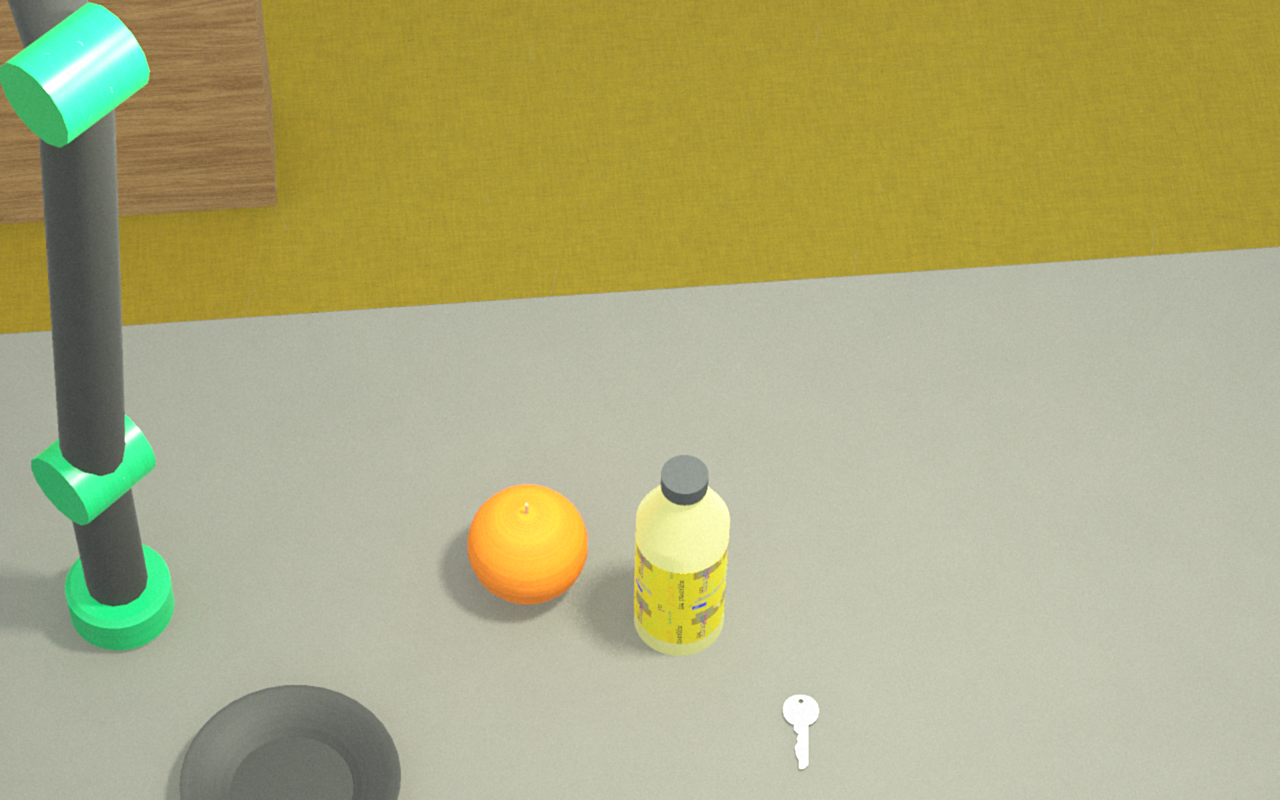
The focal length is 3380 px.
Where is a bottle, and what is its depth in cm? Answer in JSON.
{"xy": [681, 560], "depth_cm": 214.9}
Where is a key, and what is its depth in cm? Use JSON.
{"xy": [801, 723], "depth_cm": 220.7}
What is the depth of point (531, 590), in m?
2.22
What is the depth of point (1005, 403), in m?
2.37
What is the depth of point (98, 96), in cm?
175.5
